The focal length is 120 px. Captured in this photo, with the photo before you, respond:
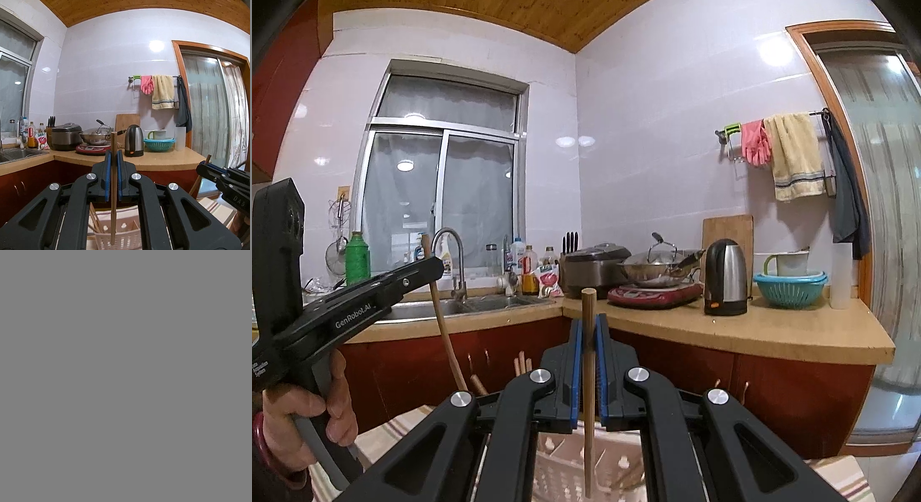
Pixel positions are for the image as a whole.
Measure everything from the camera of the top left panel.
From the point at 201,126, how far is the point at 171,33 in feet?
4.365

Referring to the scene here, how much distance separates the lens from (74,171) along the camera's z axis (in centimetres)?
75.9

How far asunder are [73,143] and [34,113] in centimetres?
70.6

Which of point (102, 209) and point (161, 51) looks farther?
point (161, 51)

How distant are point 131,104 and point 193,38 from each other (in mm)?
1333

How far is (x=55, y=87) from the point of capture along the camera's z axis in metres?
1.474

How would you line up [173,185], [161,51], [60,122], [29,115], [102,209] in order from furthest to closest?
[60,122] > [161,51] > [29,115] > [102,209] > [173,185]

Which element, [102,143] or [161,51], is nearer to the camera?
[102,143]

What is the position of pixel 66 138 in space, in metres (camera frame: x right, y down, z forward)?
(-0.504, 0.119, 0.933)

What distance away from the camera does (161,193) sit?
6.7cm

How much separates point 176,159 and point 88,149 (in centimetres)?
63.5

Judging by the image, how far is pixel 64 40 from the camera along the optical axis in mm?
1491

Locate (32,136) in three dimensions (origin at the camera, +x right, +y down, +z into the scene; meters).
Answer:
(-0.905, 0.116, 0.909)

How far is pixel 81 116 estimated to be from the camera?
1.371m

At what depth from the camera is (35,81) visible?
1.097 m

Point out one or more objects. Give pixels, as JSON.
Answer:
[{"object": "glass door", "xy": [208, 115]}, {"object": "wooden chopstick", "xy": [113, 192]}, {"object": "white slotted utensil basket", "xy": [123, 237]}]

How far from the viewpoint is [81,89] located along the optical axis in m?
1.383

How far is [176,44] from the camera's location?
1.137m
